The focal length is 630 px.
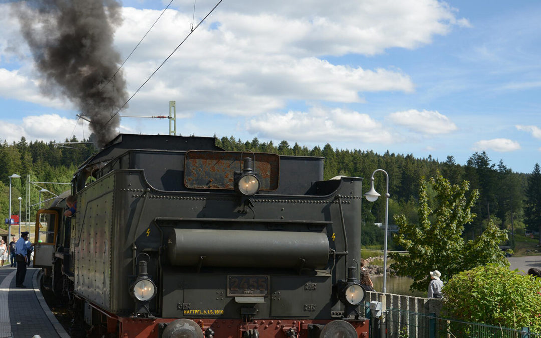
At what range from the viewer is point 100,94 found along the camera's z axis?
21.1 metres

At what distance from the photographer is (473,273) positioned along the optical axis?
982 centimetres

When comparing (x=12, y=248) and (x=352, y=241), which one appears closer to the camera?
(x=352, y=241)

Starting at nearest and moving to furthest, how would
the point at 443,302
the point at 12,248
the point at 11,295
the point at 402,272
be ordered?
the point at 443,302 → the point at 11,295 → the point at 402,272 → the point at 12,248

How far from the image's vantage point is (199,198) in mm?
7410

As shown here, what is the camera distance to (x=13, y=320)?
44.8ft

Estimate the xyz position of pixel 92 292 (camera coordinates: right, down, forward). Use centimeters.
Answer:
(-239, 167, 845)

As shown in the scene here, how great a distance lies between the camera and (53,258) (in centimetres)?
1559

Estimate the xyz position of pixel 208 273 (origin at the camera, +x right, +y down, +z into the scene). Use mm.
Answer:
(-703, 1183, 7125)

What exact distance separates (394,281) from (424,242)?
119 feet

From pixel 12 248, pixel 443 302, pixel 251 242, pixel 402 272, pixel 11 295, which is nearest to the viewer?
pixel 251 242

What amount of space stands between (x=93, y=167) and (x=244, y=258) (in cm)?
435

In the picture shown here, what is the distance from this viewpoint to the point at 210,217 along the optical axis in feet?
24.3

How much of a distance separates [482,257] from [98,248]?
66.6 feet

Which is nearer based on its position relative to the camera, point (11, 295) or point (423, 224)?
point (11, 295)

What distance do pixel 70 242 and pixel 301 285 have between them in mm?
7090

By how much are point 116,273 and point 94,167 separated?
3.62 m

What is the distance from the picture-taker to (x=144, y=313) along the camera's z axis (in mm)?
6859

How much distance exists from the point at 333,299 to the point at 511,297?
3.15m

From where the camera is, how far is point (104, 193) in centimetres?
783

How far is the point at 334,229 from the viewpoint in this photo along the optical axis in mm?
7715

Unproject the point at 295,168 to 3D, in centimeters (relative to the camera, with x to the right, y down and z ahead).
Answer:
(33, -1, 822)

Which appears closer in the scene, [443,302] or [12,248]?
[443,302]
